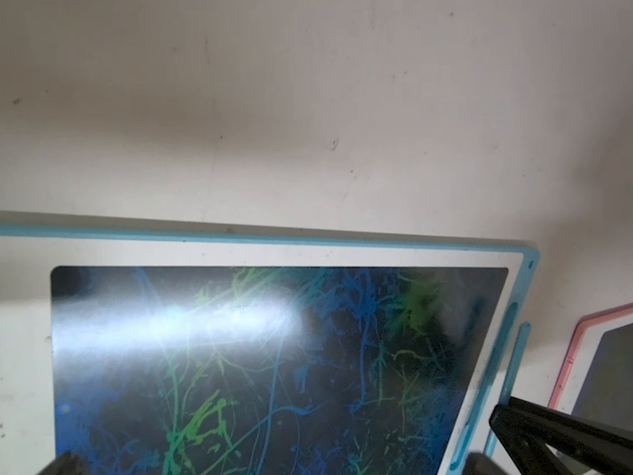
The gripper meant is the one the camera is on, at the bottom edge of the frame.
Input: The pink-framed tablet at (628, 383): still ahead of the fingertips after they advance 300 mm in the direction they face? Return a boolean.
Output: False
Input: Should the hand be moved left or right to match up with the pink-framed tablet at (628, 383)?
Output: right
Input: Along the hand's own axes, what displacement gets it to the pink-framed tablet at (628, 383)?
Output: 337 mm to the right, 173 mm down, 208 mm forward
